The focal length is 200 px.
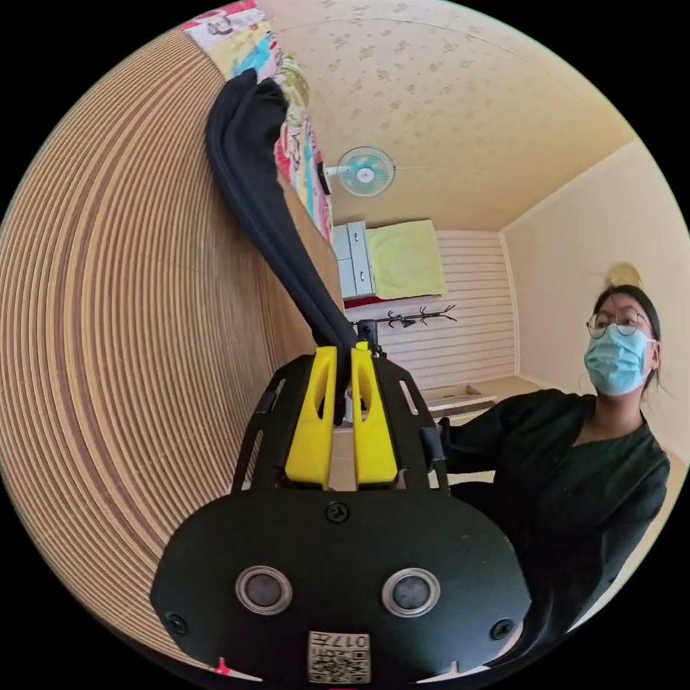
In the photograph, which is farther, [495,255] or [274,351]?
[495,255]

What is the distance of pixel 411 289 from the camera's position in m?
2.871

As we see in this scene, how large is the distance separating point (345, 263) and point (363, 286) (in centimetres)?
40.2

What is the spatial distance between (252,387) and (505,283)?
175.01 inches

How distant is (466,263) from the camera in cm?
311.0

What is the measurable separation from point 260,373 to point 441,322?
3.402 meters

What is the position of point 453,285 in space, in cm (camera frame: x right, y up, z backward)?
(187.4, 104.1, -315.8)

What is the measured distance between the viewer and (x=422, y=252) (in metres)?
2.780

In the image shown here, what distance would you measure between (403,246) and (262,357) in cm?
300.8

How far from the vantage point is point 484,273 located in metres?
3.112

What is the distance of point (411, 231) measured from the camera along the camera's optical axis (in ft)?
8.985

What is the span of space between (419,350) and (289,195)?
10.220 ft

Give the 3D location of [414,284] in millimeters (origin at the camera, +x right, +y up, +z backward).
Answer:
(1030, 909, -2857)

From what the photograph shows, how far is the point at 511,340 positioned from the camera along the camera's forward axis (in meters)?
3.227

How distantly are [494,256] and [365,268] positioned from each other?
267.0 cm

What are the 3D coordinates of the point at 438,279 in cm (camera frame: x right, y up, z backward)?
(141.3, 99.9, -282.4)

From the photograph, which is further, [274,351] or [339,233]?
[339,233]

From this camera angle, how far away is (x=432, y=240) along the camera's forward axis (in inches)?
108.11

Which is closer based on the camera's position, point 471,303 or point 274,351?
point 274,351

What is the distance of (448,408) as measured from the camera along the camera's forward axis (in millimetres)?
2694

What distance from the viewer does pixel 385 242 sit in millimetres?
2784
